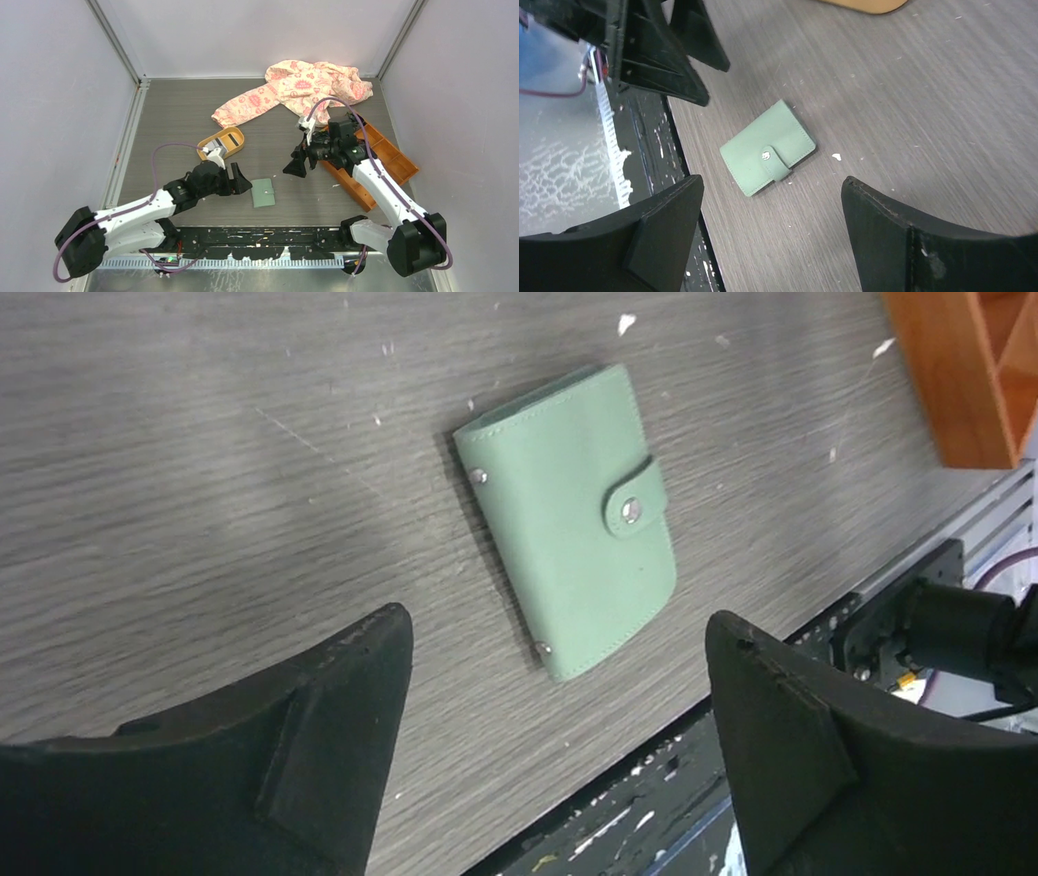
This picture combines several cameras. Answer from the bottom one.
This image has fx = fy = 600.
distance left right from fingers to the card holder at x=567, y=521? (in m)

0.003 m right to line up with the card holder at x=567, y=521.

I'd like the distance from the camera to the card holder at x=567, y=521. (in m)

It's about 0.218 m away.

